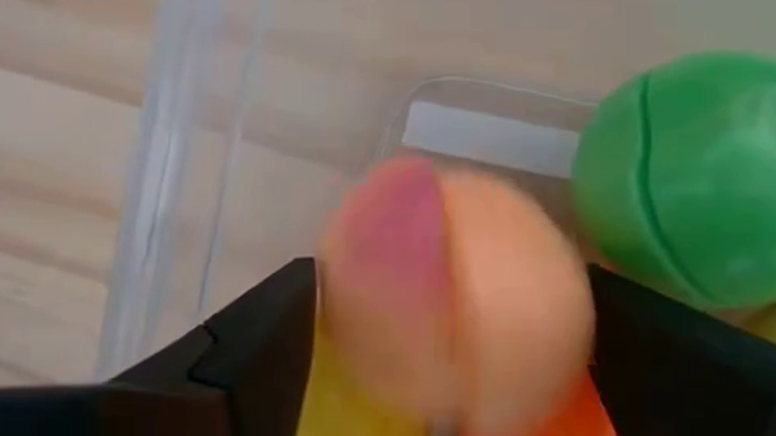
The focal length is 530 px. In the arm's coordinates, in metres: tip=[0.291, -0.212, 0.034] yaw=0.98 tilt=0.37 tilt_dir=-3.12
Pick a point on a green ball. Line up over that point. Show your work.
Green ball: at (725, 175)
Where the gripper would land: (438, 283)
Gap right in the picture ≈ 0.051 m
Gap up in the picture ≈ 0.023 m
Picture right, in the arm's axes = (cos(yaw), sin(yaw)) = (cos(0.98), sin(0.98)) = (0.557, 0.830)
Picture up, in the arm's axes = (-sin(yaw), cos(yaw)) = (-0.830, 0.557)
Move = gap right × picture right + gap up × picture up = 0.051 × (0.557, 0.830) + 0.023 × (-0.830, 0.557) = (0.009, 0.055) m
Target = tip + move = (0.291, -0.212) + (0.009, 0.055) = (0.300, -0.157) m
Distance to move = √(0.009² + 0.055²) = 0.056 m
Lined up already (within 0.02 m)? 0.056 ≥ 0.02, so no
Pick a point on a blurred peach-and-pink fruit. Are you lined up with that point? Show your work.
Blurred peach-and-pink fruit: at (458, 306)
Where the gripper would land: (438, 283)
Gap right in the picture ≈ 0.006 m
Gap up in the picture ≈ 0.000 m
Picture right, in the arm's axes = (cos(yaw), sin(yaw)) = (cos(0.98), sin(0.98)) = (0.557, 0.830)
Picture up, in the arm's axes = (-sin(yaw), cos(yaw)) = (-0.830, 0.557)
Move = gap right × picture right + gap up × picture up = 0.006 × (0.557, 0.830) + 0.000 × (-0.830, 0.557) = (0.003, 0.005) m
Target = tip + move = (0.291, -0.212) + (0.003, 0.005) = (0.294, -0.207) m
Distance to move = √(0.003² + 0.005²) = 0.006 m
Lined up (within 0.02 m)? 0.006 < 0.02, so yes
